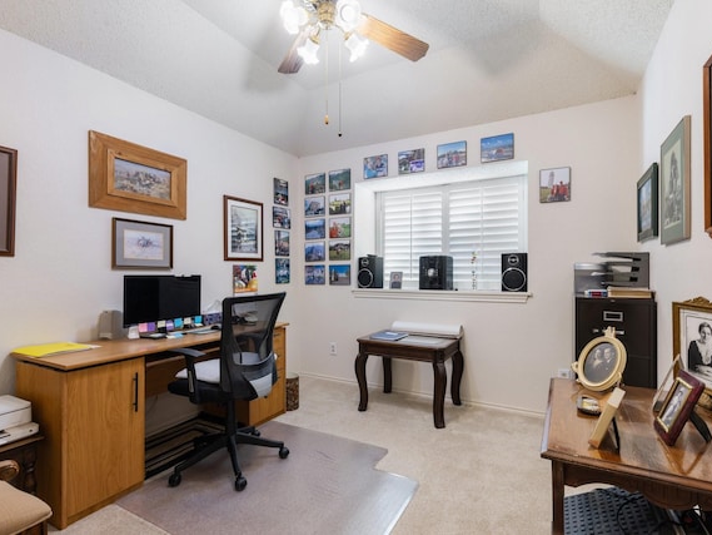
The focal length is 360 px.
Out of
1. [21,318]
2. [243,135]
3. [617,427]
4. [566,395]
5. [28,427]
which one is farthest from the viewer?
[243,135]

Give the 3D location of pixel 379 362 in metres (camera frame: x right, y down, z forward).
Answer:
(0.25, 0.98, 3.68)

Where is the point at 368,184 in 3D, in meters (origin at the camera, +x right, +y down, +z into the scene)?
(0.14, -0.90, 3.88)

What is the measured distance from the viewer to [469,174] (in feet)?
11.2

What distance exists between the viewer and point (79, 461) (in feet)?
6.01

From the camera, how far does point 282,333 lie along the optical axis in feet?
10.3

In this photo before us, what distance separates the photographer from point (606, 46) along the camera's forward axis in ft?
7.51

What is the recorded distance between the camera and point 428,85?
308 cm

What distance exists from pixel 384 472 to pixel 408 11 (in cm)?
300

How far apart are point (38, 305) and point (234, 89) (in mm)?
2138

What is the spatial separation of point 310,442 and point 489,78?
313 cm

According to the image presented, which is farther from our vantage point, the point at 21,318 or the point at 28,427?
the point at 21,318

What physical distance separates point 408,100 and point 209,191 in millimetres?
1972

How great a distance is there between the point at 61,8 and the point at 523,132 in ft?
10.8

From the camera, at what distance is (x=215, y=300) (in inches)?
129

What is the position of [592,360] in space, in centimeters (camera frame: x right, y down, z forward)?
(102, 40, 150)

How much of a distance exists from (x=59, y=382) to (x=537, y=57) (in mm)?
3613

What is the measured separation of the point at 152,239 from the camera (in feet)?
9.16

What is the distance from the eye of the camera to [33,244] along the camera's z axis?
218cm

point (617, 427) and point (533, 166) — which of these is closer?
point (617, 427)

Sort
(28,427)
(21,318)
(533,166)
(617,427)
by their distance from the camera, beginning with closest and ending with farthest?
(617,427) → (28,427) → (21,318) → (533,166)

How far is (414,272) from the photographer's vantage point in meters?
3.92
